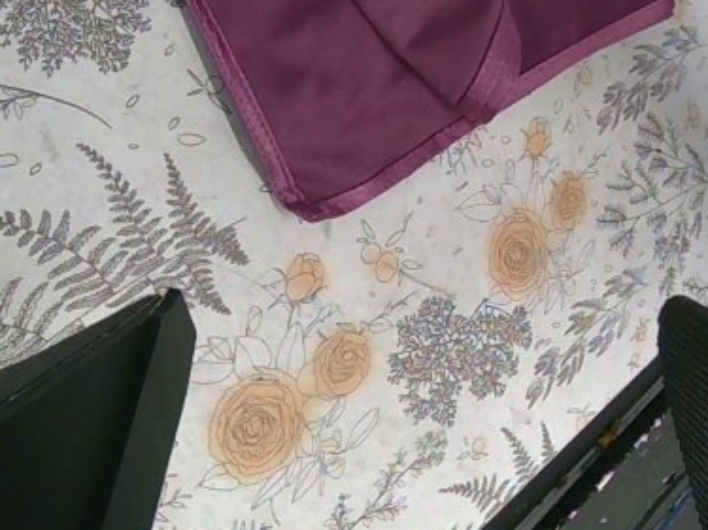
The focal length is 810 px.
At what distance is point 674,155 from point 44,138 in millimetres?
337

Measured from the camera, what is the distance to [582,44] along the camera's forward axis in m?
0.36

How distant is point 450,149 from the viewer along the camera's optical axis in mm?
349

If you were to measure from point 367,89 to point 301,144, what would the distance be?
3.7cm

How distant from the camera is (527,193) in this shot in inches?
14.94

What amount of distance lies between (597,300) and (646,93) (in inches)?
4.60

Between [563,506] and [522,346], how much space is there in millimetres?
95

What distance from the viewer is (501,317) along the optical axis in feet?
1.24

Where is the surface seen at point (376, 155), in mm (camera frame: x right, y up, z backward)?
(10, 44, -324)

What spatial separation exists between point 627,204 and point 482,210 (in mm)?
108

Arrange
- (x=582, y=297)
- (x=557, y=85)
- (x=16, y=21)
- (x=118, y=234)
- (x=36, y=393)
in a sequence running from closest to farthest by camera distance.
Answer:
(x=36, y=393) < (x=16, y=21) < (x=118, y=234) < (x=557, y=85) < (x=582, y=297)

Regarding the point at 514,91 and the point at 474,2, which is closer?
the point at 474,2

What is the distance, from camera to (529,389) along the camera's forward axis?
15.56 inches

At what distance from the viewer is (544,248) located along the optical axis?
0.39 metres

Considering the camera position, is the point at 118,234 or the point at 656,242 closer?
the point at 118,234

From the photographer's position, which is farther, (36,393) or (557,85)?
(557,85)

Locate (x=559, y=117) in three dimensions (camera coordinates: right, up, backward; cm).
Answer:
(10.1, 7.2, -38.7)

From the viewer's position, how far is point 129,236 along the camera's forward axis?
27.5 centimetres

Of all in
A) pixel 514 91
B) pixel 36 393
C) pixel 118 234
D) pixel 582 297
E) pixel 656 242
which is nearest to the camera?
pixel 36 393

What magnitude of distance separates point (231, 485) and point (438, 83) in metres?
0.17

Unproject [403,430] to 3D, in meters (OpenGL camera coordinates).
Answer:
(0.022, -0.070, -0.351)

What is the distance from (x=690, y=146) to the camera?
0.45 metres

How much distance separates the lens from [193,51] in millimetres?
279
